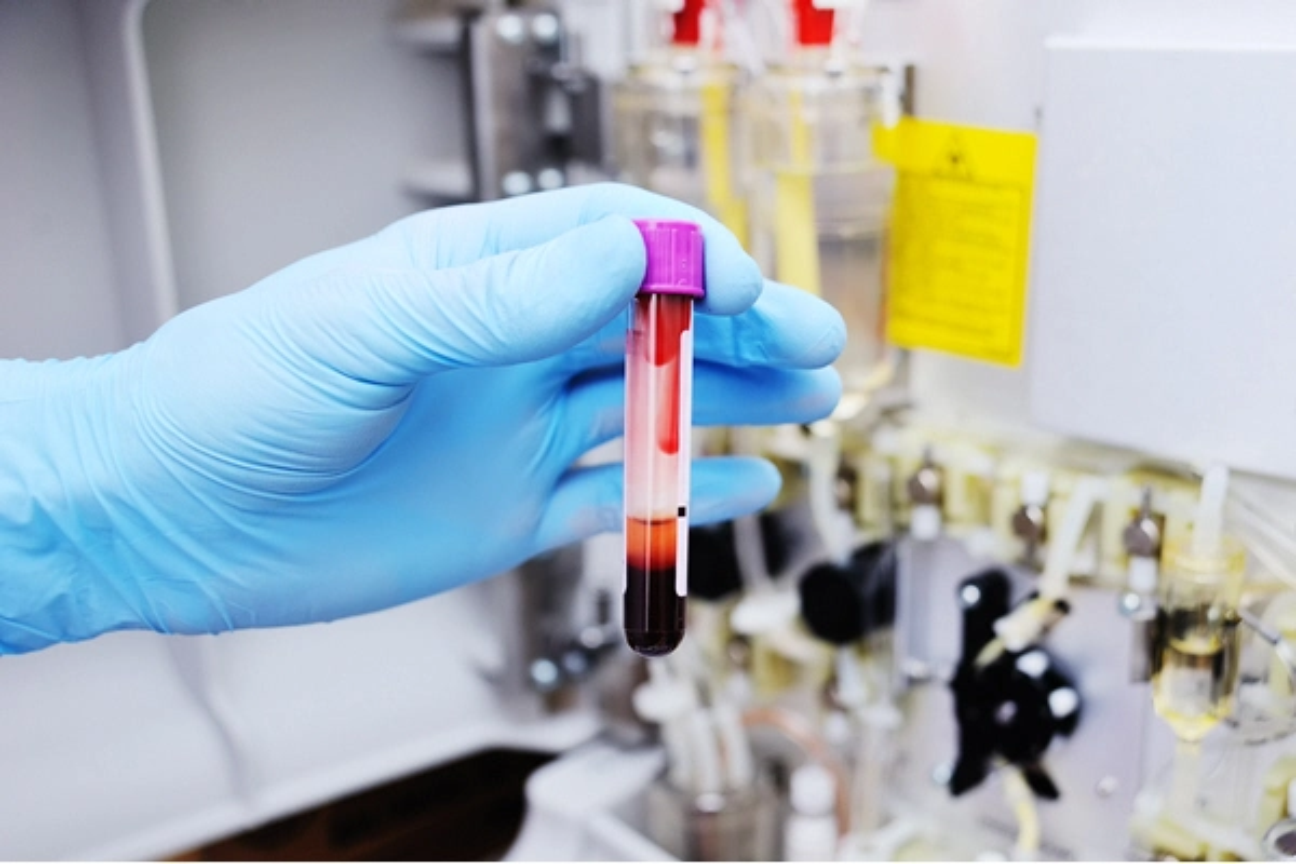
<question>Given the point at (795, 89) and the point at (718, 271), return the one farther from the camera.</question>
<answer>point at (795, 89)</answer>
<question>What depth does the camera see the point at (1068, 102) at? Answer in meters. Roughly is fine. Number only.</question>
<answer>0.46</answer>
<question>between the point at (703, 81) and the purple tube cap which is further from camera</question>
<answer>point at (703, 81)</answer>
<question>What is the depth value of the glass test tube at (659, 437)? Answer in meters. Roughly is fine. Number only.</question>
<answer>0.39</answer>
